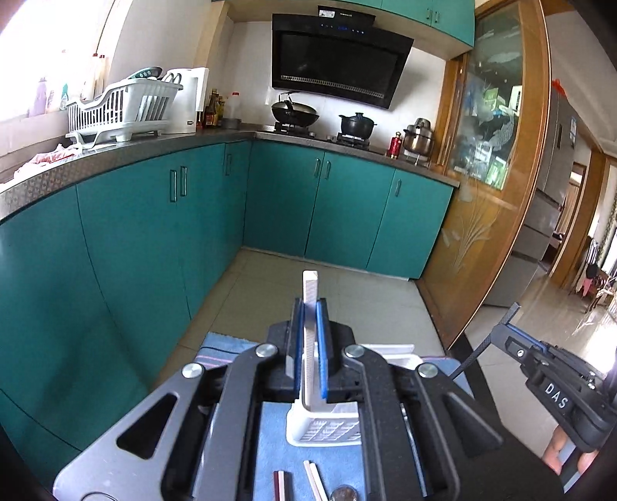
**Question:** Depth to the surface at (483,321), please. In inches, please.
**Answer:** 51.7 in

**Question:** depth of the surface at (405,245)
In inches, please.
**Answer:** 58.9 in

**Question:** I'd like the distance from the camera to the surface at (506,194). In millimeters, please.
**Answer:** 830 mm

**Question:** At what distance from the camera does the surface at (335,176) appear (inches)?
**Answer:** 52.6 in

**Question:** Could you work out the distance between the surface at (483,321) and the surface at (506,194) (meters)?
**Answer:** 0.993 m

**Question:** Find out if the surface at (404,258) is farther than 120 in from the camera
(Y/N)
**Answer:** N

